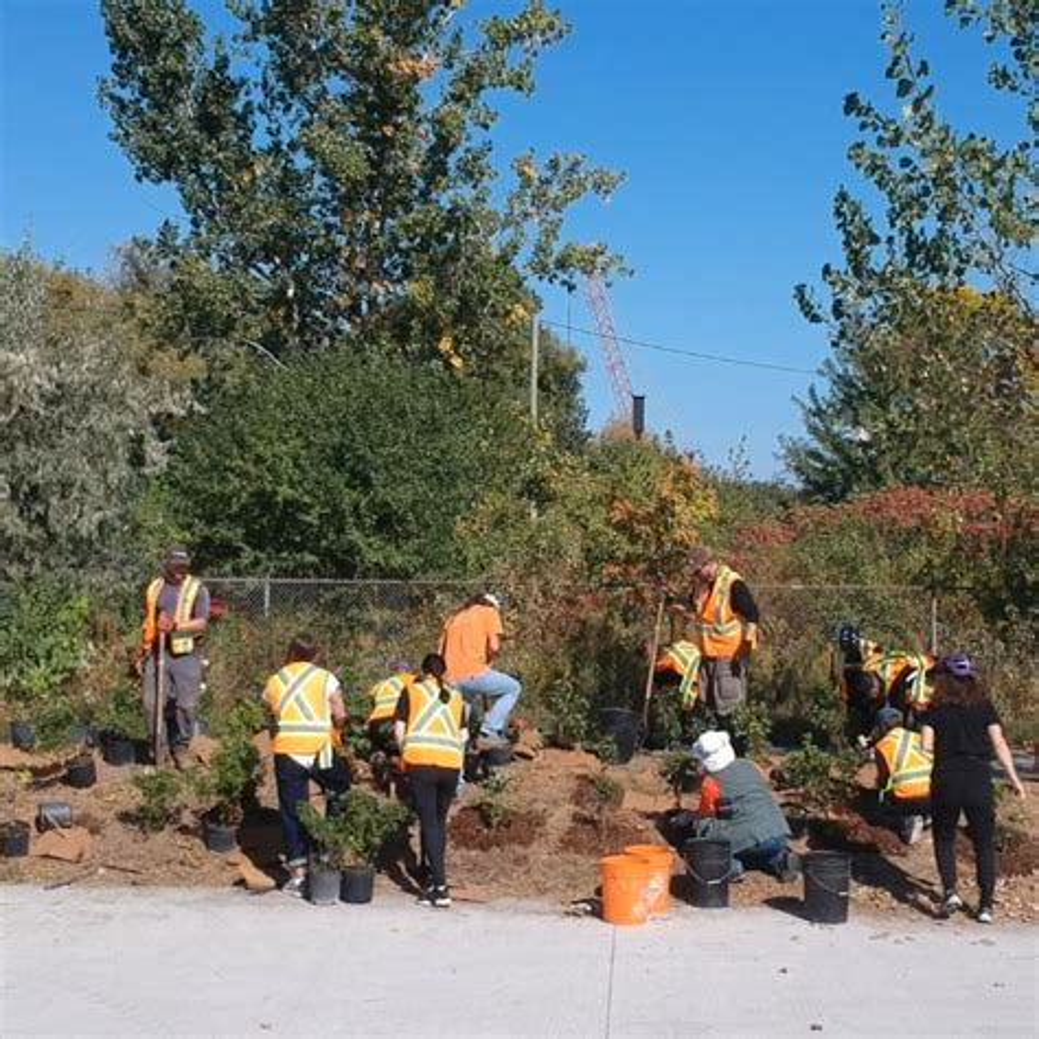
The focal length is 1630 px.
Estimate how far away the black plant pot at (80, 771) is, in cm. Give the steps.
Opposite edges: (81, 754), (81, 789)
Real size: about 27.2 cm
Size in pixels = 789 - 754 = 35 px
Depth = focal length * real size / size in pixels = 1630 * 27.2 / 35 = 1266.7 cm
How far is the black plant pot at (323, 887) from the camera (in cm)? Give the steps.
Opposite edges: (323, 864), (323, 906)
Real size: about 25.5 cm
Size in pixels = 906 - 864 = 42 px
Depth = focal length * real size / size in pixels = 1630 * 25.5 / 42 = 989.6 cm
